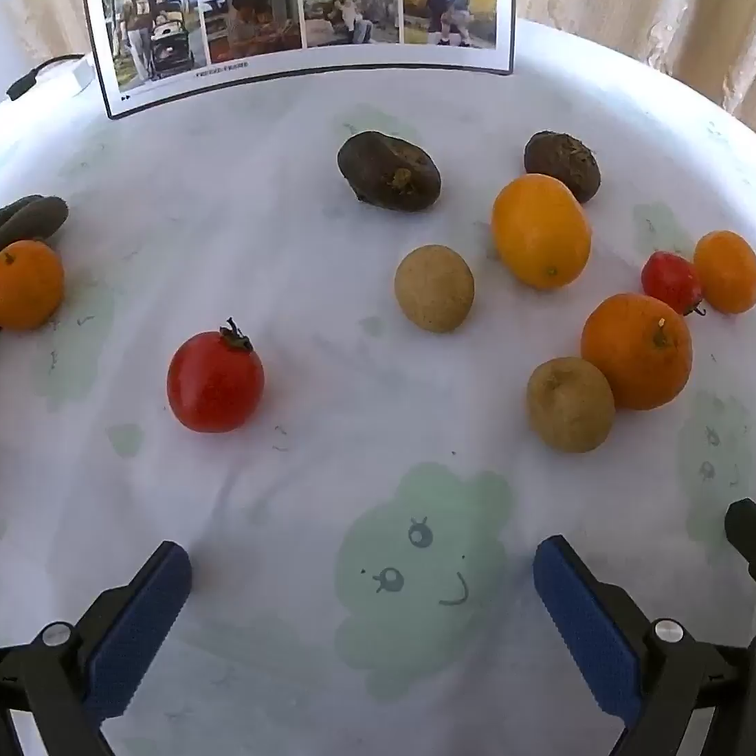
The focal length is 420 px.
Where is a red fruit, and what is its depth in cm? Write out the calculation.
Location: (214, 376)
Edge pixels: (192, 337), (237, 427)
Size in the image = sqrt((237 - 192)^2 + (427 - 337)^2) = 101 px
Real size ≈ 2.8 cm
Distance from the camera = focal length * real size / size in the image = 420 * 2.8 / 101 = 11.6 cm
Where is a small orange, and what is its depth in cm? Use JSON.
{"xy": [539, 225], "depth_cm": 11.9}
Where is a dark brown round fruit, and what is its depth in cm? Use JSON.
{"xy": [386, 172], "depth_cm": 13.5}
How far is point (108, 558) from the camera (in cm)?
11.1
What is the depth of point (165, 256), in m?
0.151
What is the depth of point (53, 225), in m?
0.154
